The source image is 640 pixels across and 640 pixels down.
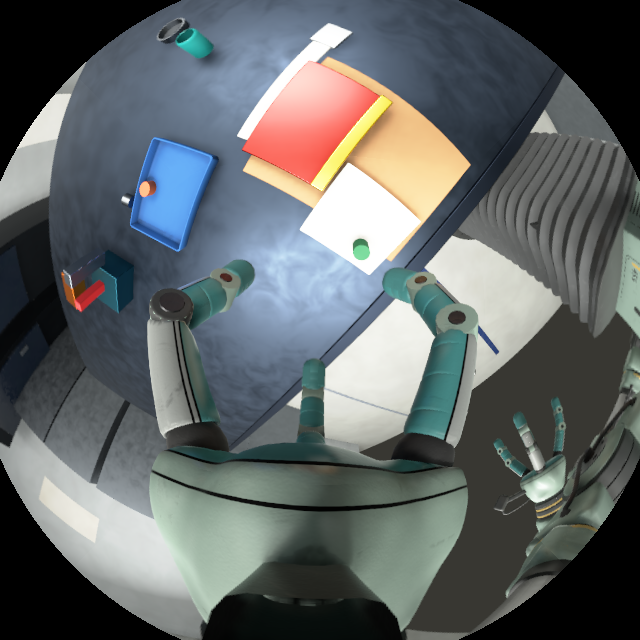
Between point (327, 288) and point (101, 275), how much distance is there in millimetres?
429

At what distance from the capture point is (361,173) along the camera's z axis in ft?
0.664

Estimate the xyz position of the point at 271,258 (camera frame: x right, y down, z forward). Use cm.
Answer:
(-7.0, -8.9, 28.9)

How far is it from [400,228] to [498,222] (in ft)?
1.280

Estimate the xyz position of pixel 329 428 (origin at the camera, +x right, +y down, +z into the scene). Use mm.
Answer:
(120, 1372, 2413)

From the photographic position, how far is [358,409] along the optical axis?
2.100 metres

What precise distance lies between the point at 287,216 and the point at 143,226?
0.249 metres

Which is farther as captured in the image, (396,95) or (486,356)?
(486,356)

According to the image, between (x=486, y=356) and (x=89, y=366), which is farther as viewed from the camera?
(x=486, y=356)

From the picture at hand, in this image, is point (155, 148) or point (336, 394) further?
point (336, 394)

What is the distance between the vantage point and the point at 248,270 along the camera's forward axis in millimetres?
109

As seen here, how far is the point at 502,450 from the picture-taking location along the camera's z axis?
0.778 ft

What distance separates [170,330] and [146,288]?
1.309ft

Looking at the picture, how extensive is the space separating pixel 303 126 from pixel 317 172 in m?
0.062

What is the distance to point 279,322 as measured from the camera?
1.179 ft

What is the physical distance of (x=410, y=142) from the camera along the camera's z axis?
0.178 m

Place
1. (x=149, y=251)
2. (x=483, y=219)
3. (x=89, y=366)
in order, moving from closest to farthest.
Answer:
(x=149, y=251), (x=483, y=219), (x=89, y=366)

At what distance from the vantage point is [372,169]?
207 millimetres

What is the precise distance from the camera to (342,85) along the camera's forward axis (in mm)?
129

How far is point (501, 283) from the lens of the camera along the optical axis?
1144mm

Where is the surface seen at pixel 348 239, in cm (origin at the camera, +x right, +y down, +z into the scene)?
(3.8, -10.8, 26.5)

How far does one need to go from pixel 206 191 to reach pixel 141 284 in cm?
24.2

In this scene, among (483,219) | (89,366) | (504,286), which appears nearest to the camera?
(483,219)
